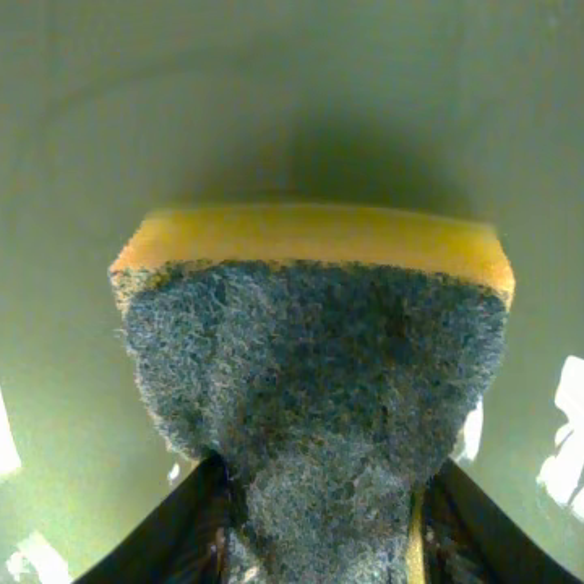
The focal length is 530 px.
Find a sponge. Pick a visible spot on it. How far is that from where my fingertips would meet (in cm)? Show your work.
Where the fingertips would meet: at (323, 479), depth ≈ 9.5 cm
Sponge: at (315, 313), depth ≈ 7.0 cm
Forward = object depth − fingertip depth = 7.0 − 9.5 = -2.5 cm
Right of the fingertips ≈ -0.1 cm
Down from the fingertips ≈ -3.1 cm
Straight-line distance = √(forward² + right² + down²) = √((-2.5)² + (-0.1)² + (-3.1)²) = 4.0 cm
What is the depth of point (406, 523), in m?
0.083
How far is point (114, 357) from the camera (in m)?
0.100
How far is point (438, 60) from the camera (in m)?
0.078
